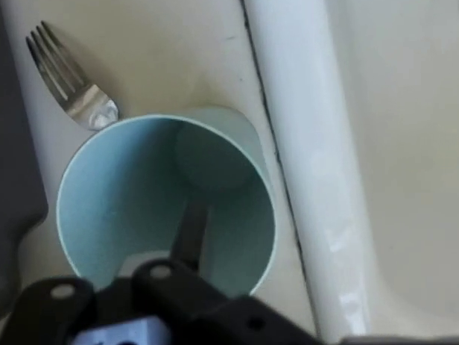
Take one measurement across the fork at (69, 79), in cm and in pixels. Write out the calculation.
Real span ≈ 2.3 cm
Edges: (53, 94), (81, 69)
Span in pixels = sqrt((81 - 53)^2 + (94 - 69)^2) = 38 px
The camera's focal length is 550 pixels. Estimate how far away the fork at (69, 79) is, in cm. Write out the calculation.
Depth = focal length * real span / span in pixels = 550 * 2.3 / 38 = 33.3 cm
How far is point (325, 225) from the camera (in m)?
0.326
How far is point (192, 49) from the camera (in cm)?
32.1
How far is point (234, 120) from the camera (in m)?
0.281
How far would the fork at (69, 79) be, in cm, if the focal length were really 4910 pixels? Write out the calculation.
Depth = focal length * real span / span in pixels = 4910 * 2.3 / 38 = 297.2 cm
